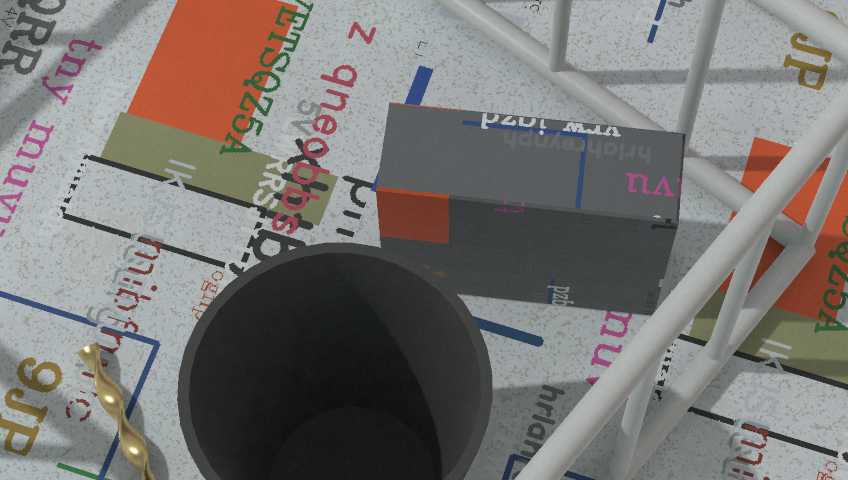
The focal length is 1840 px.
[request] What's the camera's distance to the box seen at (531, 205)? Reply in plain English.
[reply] Roughly 51.3 cm.
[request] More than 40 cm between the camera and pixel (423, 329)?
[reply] Yep.
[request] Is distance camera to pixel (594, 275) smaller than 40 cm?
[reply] Nope.
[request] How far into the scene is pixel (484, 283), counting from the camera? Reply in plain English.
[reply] The camera is 56.7 cm from pixel (484, 283).
